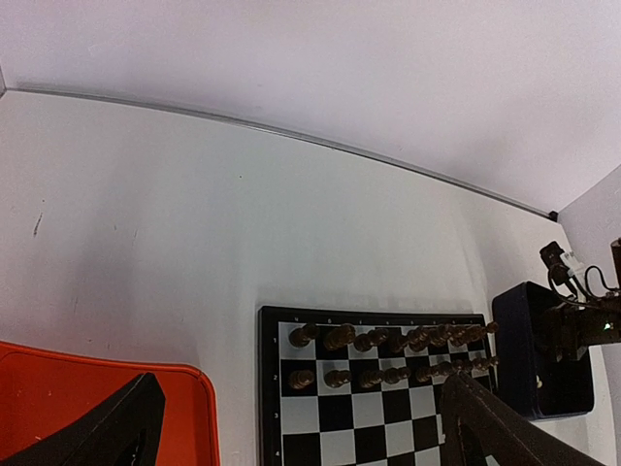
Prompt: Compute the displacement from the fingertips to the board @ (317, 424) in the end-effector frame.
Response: 1.3 centimeters right; 16.0 centimeters down; 8.5 centimeters forward

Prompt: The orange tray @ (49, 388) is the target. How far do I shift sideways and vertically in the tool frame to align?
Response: 19.8 centimeters left; 10.6 centimeters down

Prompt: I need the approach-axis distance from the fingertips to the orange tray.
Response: 5.2 centimeters

